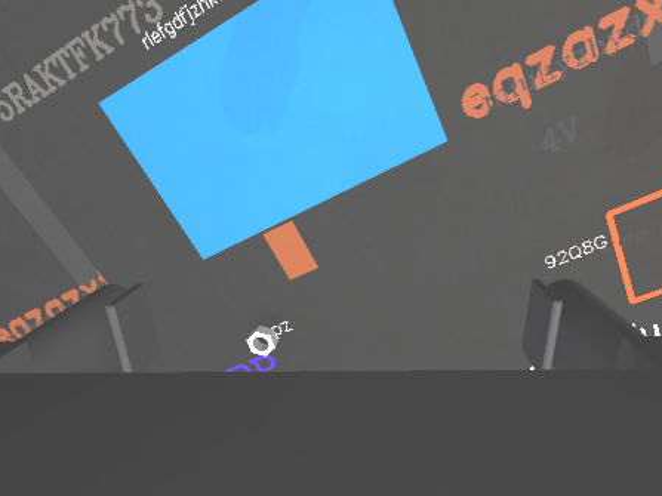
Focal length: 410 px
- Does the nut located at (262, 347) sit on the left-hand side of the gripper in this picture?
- Yes.
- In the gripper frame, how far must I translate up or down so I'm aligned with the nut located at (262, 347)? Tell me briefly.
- Offset is 0.034 m down.
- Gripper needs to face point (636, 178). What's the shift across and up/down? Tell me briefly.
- About 0.092 m right and 0.032 m up.
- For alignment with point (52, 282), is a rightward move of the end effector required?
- No.
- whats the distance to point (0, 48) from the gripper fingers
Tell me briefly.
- About 0.133 m from point (0, 48).
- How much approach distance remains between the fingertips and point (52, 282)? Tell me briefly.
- About 0.046 m along the axis.
